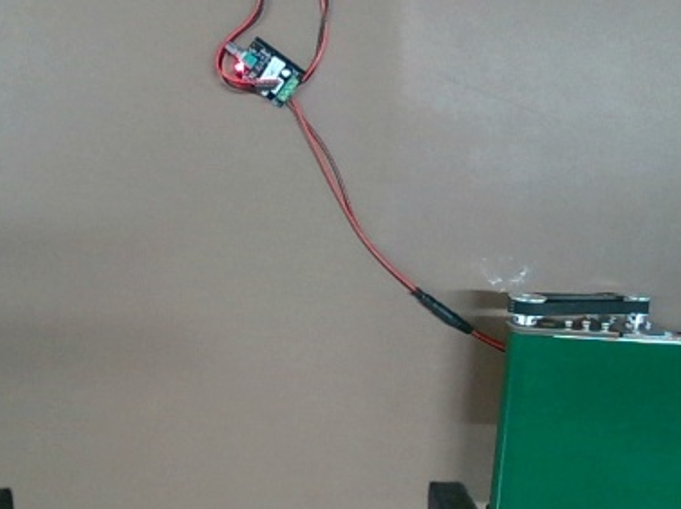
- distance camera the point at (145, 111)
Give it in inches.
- 21.8 inches
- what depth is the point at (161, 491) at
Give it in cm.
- 60.7 centimetres
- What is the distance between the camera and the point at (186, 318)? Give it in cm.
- 58.5 centimetres
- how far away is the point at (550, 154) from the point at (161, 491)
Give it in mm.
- 440 millimetres
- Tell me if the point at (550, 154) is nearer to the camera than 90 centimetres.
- yes
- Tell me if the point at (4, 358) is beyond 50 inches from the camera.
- no
